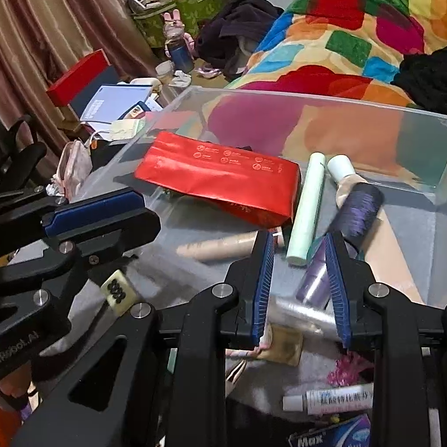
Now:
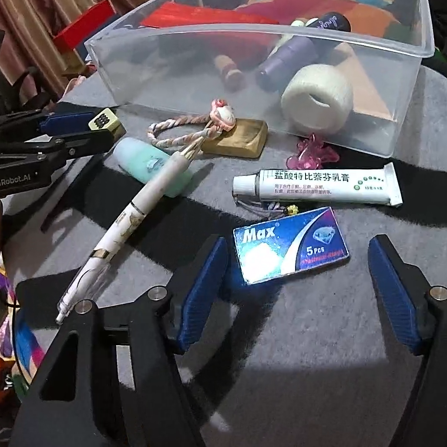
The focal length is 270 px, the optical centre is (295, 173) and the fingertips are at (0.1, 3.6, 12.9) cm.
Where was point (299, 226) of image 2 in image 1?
[342, 433]
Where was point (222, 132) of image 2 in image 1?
[261, 350]
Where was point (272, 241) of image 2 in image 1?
[321, 445]
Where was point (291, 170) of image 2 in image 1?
[333, 389]
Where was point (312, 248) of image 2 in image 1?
[352, 445]
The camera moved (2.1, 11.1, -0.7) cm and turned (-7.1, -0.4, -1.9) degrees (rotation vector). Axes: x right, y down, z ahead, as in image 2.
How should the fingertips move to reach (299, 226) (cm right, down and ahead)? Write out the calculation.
Same point in image 1: (342, 433)
Lens distortion: too large to triangulate
Estimated depth: about 12.1 cm
Right of the camera = (x - centre x) * depth / focal length = (299 - 295) * 12.1 / 270 = 0.2 cm
Down from the camera = (y - centre y) * depth / focal length = (226 - 173) * 12.1 / 270 = 2.4 cm
Offset = (right, down, depth) - fingertips = (0.2, 2.4, 12.1) - (0.1, 3.6, 12.9) = (0.1, -1.2, -0.8) cm
Between the fingers? maybe
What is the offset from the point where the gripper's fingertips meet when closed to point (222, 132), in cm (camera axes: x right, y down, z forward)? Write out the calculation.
Same point in image 1: (261, 350)
Lens distortion: too large to triangulate
Estimated depth: about 15.8 cm
Right of the camera: about -4.4 cm
Down from the camera: about -2.5 cm
Offset = (right, down, depth) - fingertips = (-4.4, -2.5, 15.8) - (0.1, 3.6, 12.9) = (-4.5, -6.1, 2.9) cm
Between the fingers? no
